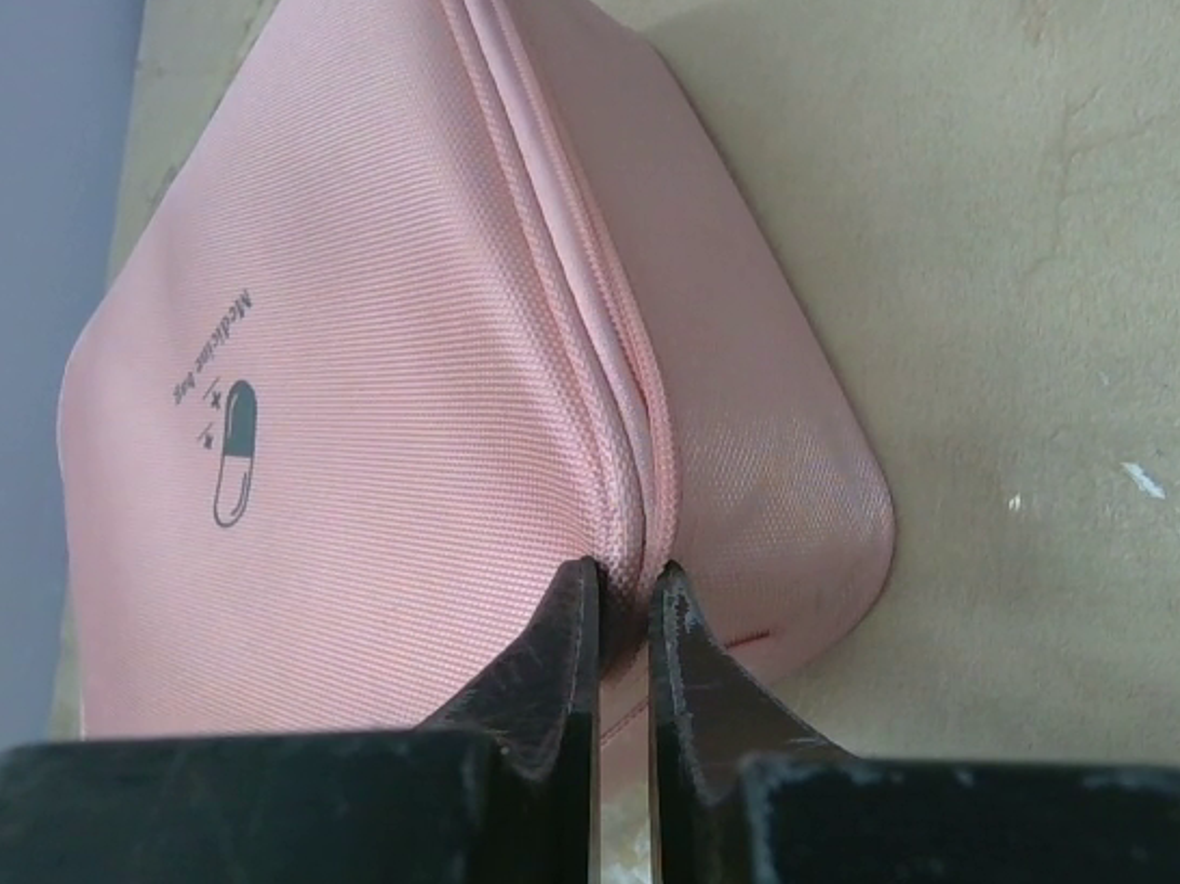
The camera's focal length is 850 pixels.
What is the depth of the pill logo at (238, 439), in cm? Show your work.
Actual size: about 3.6 cm
Edges: (229, 525), (245, 381)
Size in the image = sqrt((245 - 229)^2 + (525 - 381)^2) = 145 px
Depth = focal length * actual size / size in the image = 850 * 3.6 / 145 = 21.1 cm
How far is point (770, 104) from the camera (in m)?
0.242
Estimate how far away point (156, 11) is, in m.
0.622
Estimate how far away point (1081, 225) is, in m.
0.183
